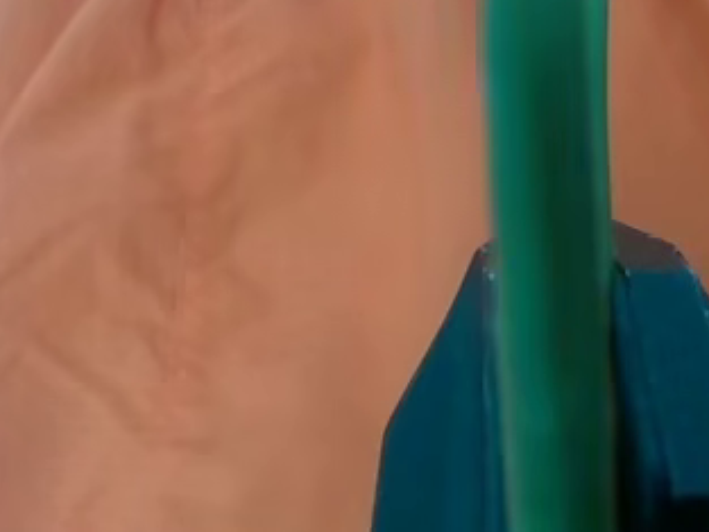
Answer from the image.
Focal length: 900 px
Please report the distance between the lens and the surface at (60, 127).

From where the picture was taken, the surface at (60, 127) is about 7.9 inches away.

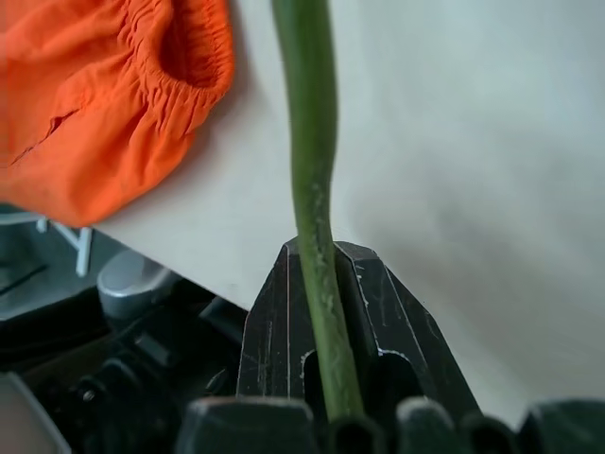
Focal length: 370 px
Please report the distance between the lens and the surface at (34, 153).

From where the picture was taken, the surface at (34, 153) is about 8.6 inches away.

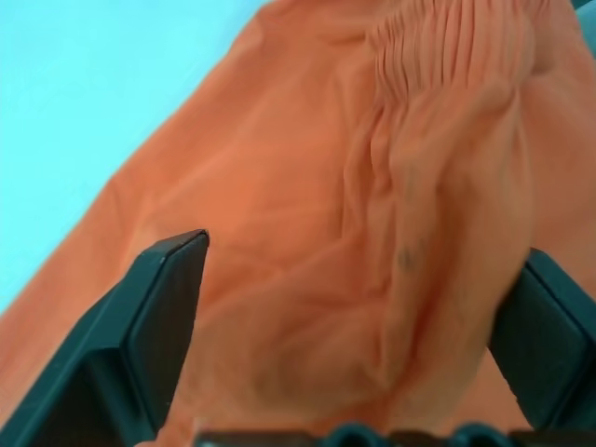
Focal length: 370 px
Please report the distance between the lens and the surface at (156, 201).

From where the picture was taken, the surface at (156, 201) is about 6.3 inches away.

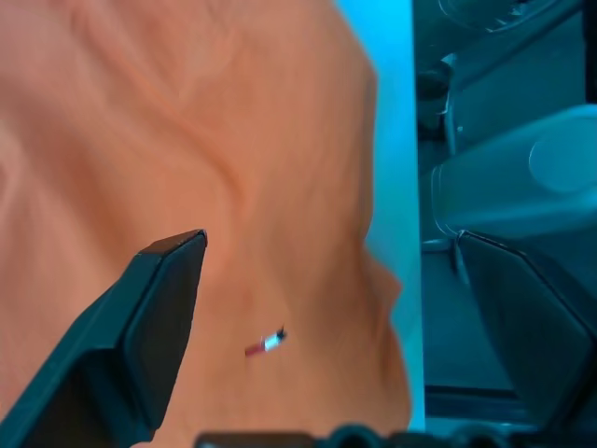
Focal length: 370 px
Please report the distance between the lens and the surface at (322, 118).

From where the picture was taken, the surface at (322, 118) is about 7.0 inches away.

